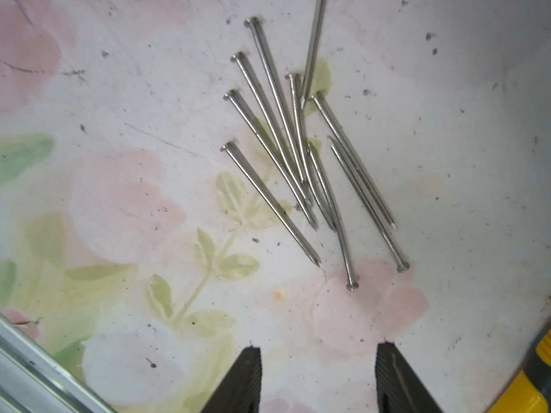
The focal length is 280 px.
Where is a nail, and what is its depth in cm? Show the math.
Location: (230, 146)
Edges: (225, 144), (320, 260)
Size in pixels = √((320 − 225)² + (260 − 144)²) = 150 px
True size ≈ 7.3 cm
Distance from the camera = focal length × true size / size in pixels = 280 × 7.3 / 150 = 13.6 cm
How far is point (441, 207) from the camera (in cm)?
14.0
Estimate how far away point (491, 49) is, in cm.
12.3
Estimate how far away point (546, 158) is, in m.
0.133
